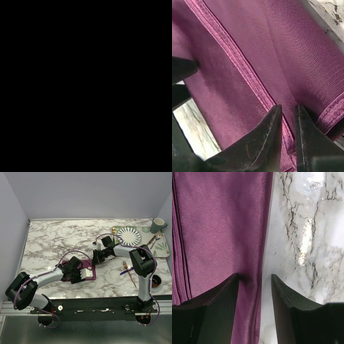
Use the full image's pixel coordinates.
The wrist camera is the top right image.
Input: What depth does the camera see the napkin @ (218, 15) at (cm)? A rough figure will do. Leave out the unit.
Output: 19
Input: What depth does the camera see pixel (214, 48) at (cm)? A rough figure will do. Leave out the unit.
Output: 21
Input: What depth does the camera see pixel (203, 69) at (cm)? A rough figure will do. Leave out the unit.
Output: 24
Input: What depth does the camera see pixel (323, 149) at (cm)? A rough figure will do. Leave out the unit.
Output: 8
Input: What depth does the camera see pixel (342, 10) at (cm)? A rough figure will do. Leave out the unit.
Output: 11
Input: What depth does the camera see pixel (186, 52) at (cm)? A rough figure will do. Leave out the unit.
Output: 26
